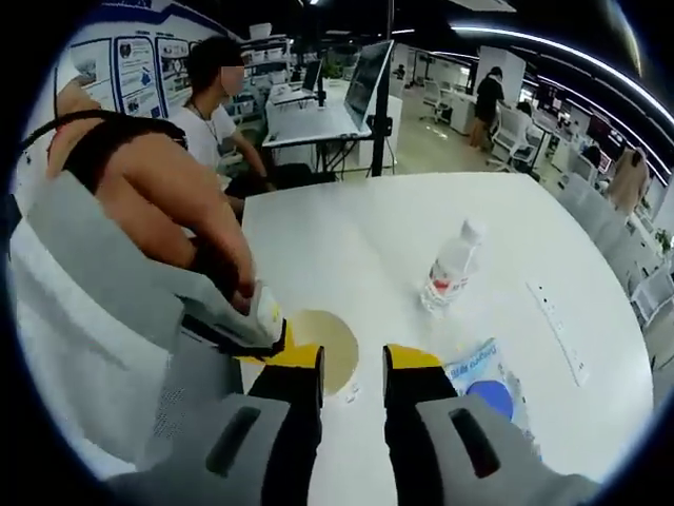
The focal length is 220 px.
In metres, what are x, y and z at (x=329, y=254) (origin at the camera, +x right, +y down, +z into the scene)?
(-0.038, 0.018, 0.422)

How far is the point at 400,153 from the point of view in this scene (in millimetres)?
2573

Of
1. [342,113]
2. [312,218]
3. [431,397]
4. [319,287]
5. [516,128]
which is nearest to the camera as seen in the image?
[431,397]

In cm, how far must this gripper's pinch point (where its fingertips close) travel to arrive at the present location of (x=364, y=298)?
23.4

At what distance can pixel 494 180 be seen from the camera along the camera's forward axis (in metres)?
0.682

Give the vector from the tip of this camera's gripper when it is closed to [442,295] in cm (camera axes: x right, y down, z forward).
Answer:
(12.4, 1.7, 16.7)

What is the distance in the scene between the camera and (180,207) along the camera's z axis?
68mm

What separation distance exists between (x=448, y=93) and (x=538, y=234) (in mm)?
4414

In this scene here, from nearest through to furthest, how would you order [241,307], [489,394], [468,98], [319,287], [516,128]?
[241,307] → [489,394] → [319,287] → [516,128] → [468,98]

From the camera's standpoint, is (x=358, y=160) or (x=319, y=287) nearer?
(x=319, y=287)

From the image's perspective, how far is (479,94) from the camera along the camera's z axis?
2.421 metres

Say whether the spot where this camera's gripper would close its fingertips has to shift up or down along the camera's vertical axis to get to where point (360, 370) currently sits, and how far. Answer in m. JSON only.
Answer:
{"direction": "down", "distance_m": 0.120}

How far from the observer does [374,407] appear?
239 mm

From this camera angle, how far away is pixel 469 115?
315.0 cm

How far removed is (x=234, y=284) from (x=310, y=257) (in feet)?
1.047

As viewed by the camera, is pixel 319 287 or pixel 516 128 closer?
pixel 319 287

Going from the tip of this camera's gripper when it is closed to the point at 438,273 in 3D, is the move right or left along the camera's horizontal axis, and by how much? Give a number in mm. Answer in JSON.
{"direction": "right", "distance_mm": 110}

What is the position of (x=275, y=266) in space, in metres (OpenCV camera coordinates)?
(-0.137, 0.039, 0.398)

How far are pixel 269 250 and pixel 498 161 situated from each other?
338.0 cm

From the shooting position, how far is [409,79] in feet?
13.503

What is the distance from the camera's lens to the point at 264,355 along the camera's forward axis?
120 mm

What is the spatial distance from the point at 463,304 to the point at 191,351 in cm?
43.6

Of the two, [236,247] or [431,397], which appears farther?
[236,247]

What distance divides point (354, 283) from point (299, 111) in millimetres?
652

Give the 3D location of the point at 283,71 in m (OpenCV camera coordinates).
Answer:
(-1.266, -3.378, 3.202)

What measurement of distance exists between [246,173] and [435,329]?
109.3cm

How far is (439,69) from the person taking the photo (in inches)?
143.86
